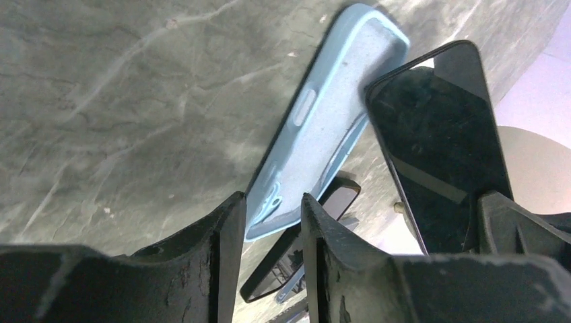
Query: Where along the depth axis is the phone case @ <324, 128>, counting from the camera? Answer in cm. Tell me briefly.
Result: Estimated at 18 cm.
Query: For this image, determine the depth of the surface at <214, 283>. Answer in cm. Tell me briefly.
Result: About 8 cm.
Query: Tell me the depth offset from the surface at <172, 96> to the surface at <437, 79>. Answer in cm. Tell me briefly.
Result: About 7 cm further away.
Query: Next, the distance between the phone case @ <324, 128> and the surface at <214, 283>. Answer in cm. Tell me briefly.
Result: About 12 cm, straight-line.
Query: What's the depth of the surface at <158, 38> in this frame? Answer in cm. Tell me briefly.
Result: It's 9 cm away.
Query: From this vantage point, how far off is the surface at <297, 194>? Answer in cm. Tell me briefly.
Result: The camera is 22 cm from the surface at <297, 194>.
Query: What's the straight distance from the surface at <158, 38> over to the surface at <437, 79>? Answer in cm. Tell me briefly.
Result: Straight line: 15 cm.
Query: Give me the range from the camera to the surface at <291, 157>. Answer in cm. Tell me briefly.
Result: Roughly 18 cm.
